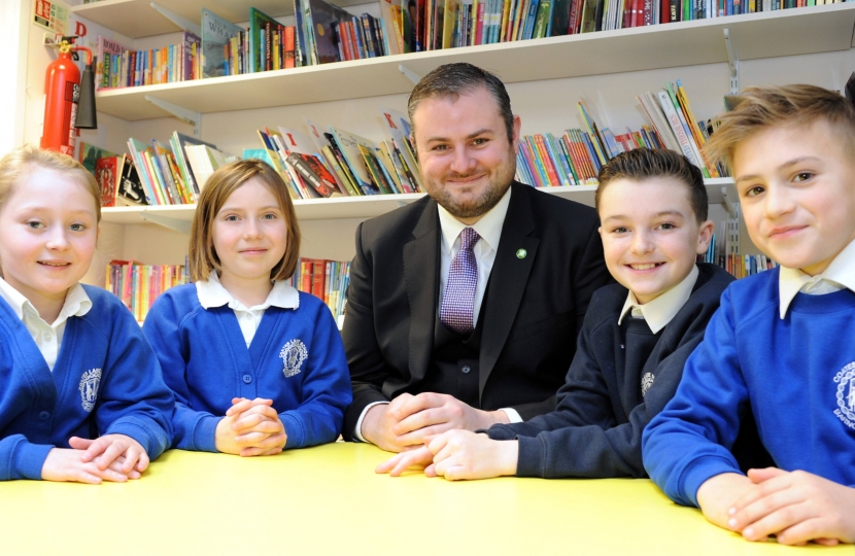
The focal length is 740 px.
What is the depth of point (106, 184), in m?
3.242
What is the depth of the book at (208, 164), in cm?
305.5
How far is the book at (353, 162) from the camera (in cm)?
276.0
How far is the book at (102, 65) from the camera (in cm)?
334.6
